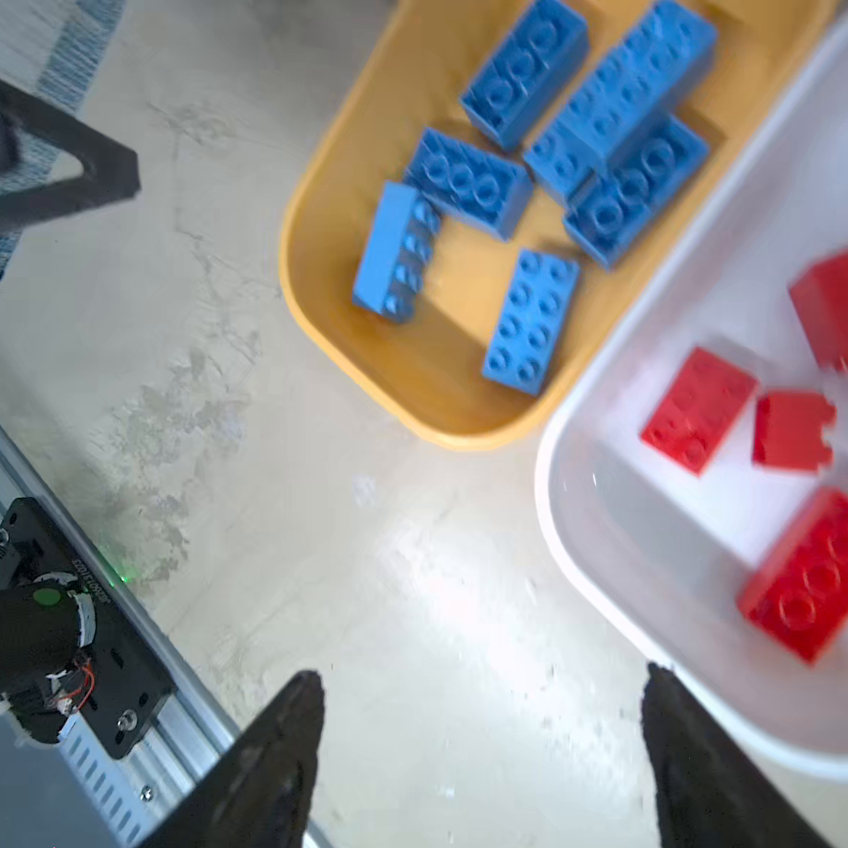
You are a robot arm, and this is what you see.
Operator: Packing a shelf left to right in the order shown in the photo, does the small red studded plastic brick located at <709, 392> go in before or after the blue lego located at <545, 278>?
Options: before | after
Robot: after
Operator: If I want to set a napkin beside the small red studded plastic brick located at <709, 392> on the side away from the blue lego located at <545, 278>, which side of the small red studded plastic brick located at <709, 392> is that in the image, left or right?
Options: right | left
Robot: right
